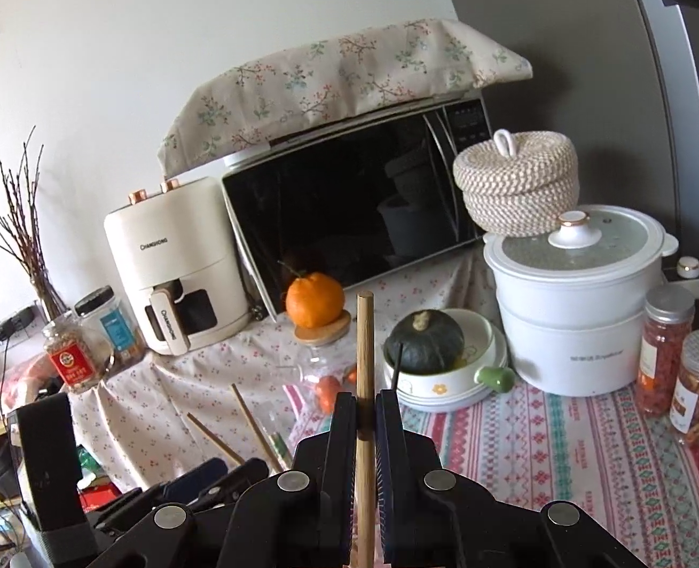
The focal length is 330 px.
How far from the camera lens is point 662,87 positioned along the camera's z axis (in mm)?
390

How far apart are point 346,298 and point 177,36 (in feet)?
2.46

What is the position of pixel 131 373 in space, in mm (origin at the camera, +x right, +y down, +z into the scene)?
(-429, 173, 676)

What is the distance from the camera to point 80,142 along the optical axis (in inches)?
30.38

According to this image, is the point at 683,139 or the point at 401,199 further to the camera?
the point at 401,199

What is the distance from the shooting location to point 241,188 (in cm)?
57.6

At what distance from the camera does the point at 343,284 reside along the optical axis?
2.189 feet

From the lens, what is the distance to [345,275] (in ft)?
2.18

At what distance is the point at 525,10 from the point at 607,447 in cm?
77.2

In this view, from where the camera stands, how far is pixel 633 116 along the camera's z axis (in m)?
0.48

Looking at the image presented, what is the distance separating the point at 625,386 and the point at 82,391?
3.112 ft

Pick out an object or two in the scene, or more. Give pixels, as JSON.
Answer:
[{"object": "wooden chopstick", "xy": [364, 363]}]

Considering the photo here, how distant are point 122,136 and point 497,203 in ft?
2.79

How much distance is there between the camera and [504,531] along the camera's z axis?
0.194ft

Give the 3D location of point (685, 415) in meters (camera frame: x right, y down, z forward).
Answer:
(0.342, 0.132, 0.277)

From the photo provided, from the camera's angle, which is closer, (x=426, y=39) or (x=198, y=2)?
(x=426, y=39)

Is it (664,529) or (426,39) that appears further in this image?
(426,39)

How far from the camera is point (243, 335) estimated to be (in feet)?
2.33
